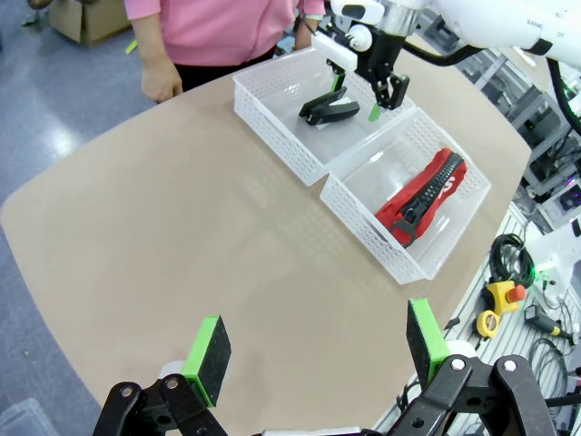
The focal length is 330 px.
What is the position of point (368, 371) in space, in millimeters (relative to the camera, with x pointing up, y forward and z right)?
(-207, 423, 108)

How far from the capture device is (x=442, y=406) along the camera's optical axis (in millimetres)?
71

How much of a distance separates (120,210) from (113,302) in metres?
0.13

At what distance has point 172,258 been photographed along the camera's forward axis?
0.42 meters

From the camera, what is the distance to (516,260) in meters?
0.77

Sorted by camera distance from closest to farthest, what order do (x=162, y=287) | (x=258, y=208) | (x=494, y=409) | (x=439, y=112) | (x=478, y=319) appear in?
(x=494, y=409), (x=162, y=287), (x=258, y=208), (x=478, y=319), (x=439, y=112)

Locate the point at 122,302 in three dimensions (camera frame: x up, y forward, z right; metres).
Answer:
(-0.100, 0.372, -0.215)

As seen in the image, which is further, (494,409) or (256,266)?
(256,266)

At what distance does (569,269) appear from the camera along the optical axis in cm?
68.0

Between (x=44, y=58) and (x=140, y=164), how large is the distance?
2.08 meters

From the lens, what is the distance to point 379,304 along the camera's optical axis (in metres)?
0.47

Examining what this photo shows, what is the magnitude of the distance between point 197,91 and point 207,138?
11.2 cm

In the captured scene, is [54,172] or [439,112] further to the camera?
[439,112]

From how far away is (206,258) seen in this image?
42.9 cm

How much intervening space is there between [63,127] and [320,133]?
1.56m

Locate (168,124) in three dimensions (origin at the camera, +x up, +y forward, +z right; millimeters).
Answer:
(162, 501, -202)

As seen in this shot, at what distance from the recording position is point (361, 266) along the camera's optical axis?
1.609 ft

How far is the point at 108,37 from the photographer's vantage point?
68.02 inches

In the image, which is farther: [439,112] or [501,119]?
[501,119]

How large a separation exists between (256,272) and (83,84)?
1.83 m

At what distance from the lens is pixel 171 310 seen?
1.272ft

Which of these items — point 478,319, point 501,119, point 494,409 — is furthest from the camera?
point 501,119

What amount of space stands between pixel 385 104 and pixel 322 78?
0.21 m
